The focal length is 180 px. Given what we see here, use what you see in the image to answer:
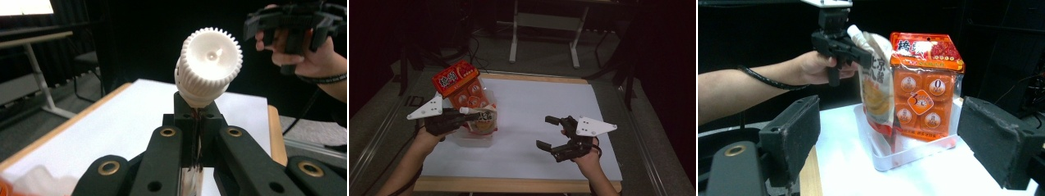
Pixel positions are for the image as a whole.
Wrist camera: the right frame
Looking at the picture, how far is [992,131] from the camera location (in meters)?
0.068

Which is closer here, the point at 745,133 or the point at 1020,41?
the point at 745,133

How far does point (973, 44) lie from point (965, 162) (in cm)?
136.1

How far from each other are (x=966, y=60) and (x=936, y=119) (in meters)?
1.334

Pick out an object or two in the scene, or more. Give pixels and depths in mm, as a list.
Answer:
- spouted pouch [876, 78]: 262 mm

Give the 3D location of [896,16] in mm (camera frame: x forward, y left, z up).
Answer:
(1203, -175, 556)

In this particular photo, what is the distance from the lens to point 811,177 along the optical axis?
1.232 ft

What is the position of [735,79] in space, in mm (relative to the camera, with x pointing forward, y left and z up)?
(371, 285, 41)

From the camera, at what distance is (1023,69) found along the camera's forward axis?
1.286 meters

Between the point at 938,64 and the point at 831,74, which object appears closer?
the point at 831,74

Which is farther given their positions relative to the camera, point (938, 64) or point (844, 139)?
point (844, 139)

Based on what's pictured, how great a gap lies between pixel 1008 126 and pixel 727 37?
1.210 m

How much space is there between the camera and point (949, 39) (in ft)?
1.372

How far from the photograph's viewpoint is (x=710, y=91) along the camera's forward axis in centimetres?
36.1

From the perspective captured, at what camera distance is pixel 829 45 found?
0.946ft

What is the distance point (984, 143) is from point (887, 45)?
193 mm

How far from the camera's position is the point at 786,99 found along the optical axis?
1.323 meters

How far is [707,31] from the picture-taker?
2.900ft
